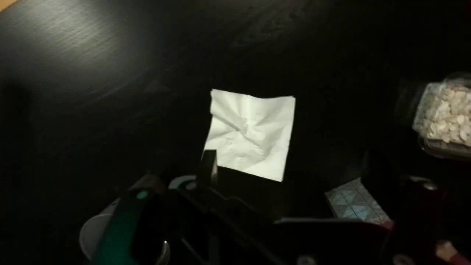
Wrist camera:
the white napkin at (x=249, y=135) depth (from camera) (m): 0.51
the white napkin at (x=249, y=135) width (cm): 15
